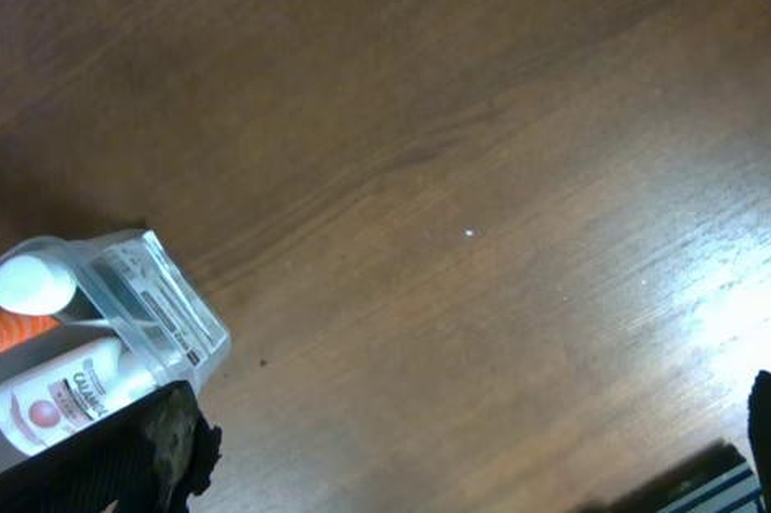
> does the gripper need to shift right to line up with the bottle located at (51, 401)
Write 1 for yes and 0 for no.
0
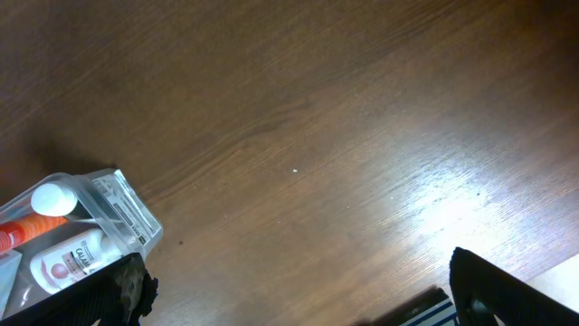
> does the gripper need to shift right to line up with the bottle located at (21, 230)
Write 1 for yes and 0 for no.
0
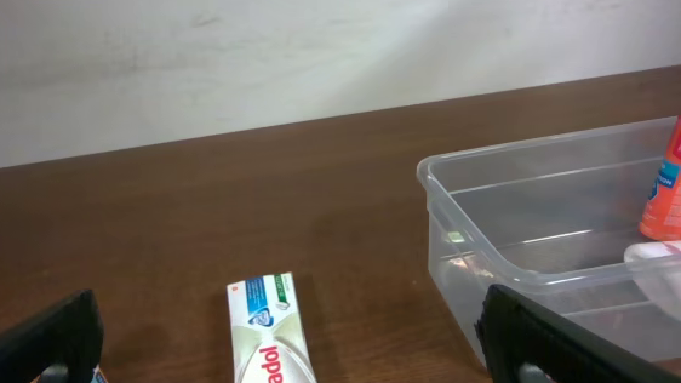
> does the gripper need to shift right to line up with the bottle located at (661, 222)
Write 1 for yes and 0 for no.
1
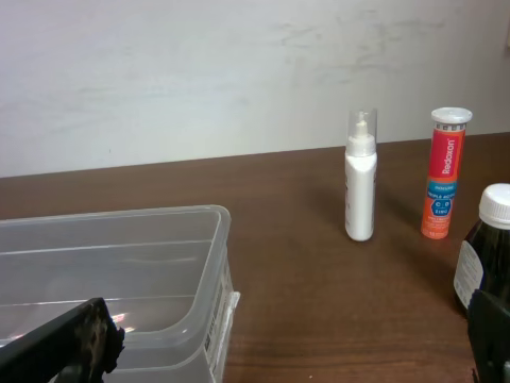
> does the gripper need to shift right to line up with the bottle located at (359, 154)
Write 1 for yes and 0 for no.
1
